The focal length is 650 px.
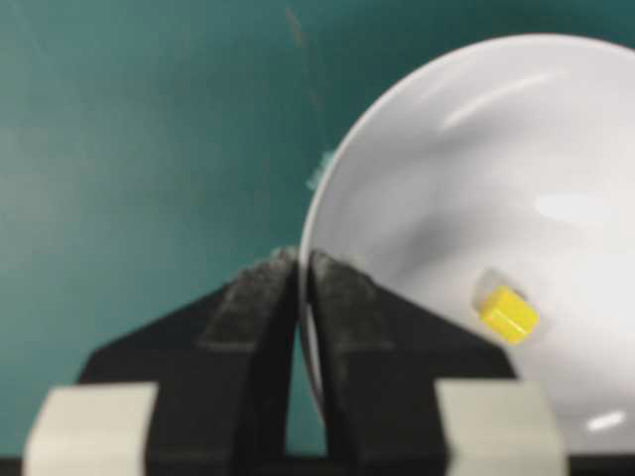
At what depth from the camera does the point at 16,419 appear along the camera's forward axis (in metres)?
0.237

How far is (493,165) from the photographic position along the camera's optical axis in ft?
0.638

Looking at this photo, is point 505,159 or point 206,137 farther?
point 206,137

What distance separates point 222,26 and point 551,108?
12.7cm

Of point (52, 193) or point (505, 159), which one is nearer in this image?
point (505, 159)

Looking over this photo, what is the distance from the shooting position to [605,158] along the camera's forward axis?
189mm

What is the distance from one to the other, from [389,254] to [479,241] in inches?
1.19

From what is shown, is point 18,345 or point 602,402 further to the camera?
point 18,345

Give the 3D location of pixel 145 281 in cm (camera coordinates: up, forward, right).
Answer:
(-1.3, 23.8, -6.2)

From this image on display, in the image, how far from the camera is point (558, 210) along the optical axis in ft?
0.651

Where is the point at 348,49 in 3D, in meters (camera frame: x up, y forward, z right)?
(0.074, 0.242, 0.013)

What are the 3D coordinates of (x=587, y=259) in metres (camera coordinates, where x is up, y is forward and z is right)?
(-0.004, 0.200, 0.085)

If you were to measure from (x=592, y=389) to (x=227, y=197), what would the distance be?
0.139m

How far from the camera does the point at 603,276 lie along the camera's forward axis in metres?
0.199

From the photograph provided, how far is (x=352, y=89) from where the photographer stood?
0.789 ft

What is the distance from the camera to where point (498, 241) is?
0.667 feet

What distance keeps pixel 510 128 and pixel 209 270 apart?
0.116m

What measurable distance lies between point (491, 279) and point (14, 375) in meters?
0.174

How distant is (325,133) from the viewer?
0.240m

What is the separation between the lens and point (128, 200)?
0.790 feet

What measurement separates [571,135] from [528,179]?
1.8 centimetres
